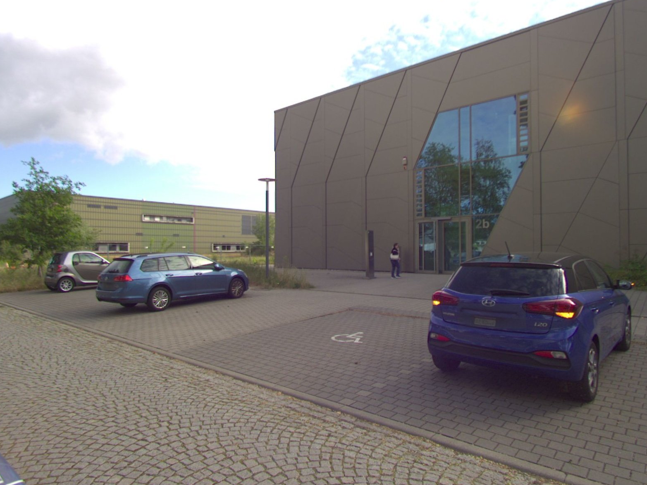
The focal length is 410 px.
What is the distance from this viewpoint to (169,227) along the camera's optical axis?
257 ft

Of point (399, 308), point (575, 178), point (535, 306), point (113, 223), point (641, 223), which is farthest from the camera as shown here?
point (113, 223)

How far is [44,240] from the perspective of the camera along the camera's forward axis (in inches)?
704

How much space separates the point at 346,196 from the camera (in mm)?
22690

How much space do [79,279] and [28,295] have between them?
187cm

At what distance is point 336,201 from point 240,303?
41.0 ft

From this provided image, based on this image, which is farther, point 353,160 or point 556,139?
point 353,160

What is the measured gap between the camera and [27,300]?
13.9 m

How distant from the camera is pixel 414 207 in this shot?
20.1 meters

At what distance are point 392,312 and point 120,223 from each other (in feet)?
237

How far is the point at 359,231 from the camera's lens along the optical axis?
22.1 m

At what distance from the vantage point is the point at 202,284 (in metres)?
11.5

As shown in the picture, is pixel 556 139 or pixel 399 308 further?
pixel 556 139

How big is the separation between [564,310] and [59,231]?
20947mm

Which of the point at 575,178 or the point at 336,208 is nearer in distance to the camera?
the point at 575,178

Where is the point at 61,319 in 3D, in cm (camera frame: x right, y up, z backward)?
(-634, -180, -976)

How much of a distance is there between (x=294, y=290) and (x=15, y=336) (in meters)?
8.54

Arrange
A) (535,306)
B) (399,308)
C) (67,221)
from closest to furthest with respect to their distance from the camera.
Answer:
(535,306) → (399,308) → (67,221)

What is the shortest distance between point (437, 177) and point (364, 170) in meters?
23.9

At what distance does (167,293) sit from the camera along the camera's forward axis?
10.8 m

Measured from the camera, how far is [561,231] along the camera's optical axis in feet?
53.1

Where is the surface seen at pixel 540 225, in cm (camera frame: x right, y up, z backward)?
(856, 64, -1661)

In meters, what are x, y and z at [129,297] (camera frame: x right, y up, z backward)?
(-4.75, -1.30, -9.94)
